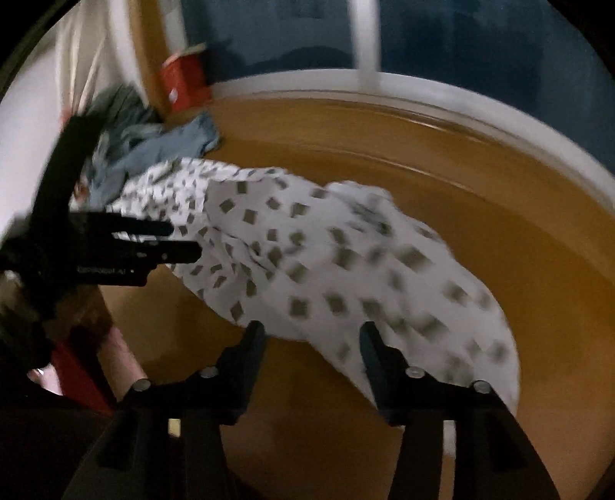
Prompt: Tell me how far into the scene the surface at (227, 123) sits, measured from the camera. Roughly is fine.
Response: 0.45 m.

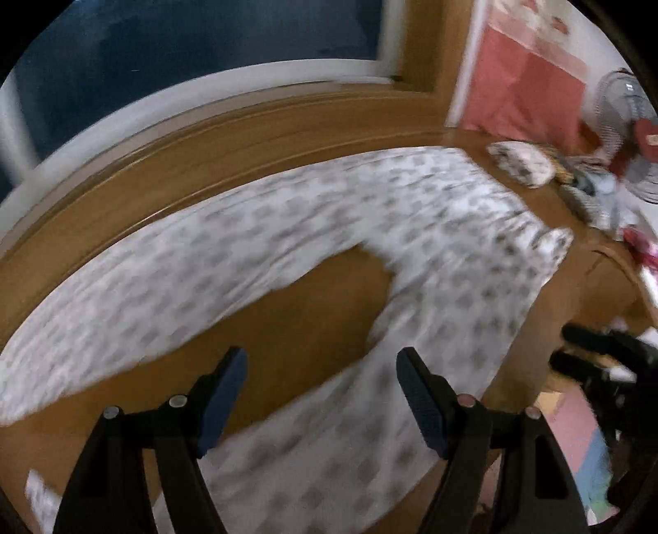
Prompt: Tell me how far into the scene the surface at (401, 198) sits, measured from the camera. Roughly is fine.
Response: 0.28 m.

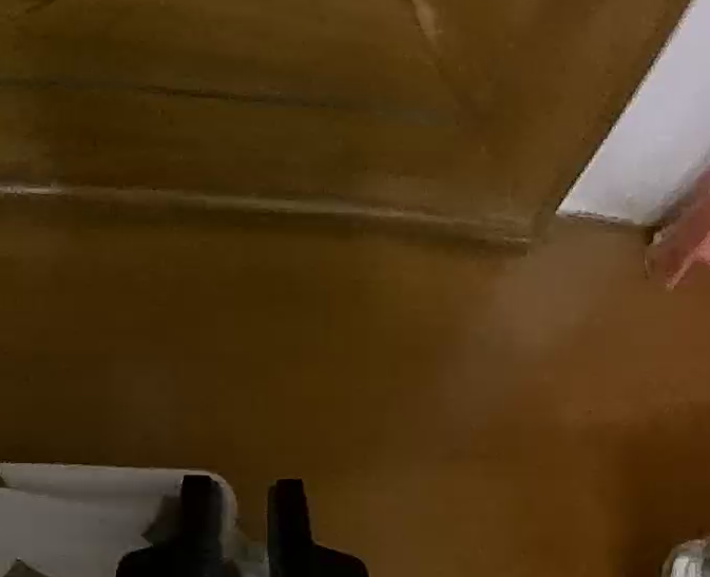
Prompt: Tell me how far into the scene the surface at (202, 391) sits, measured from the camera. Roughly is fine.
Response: 0.16 m.

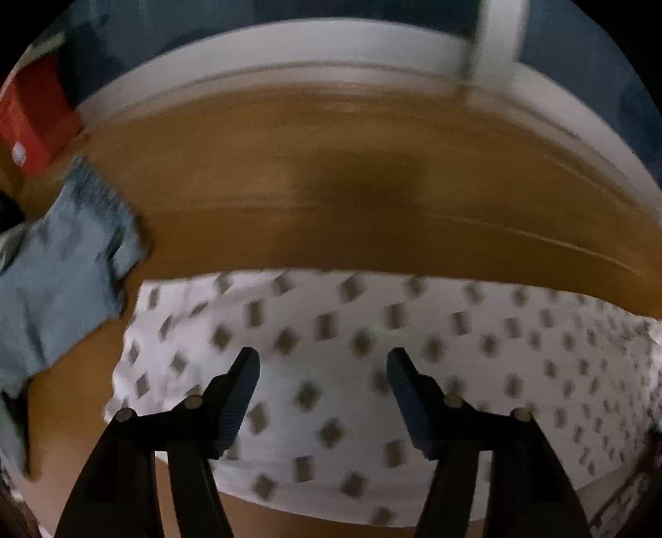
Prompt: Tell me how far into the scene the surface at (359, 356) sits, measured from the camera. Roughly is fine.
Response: 0.12 m.

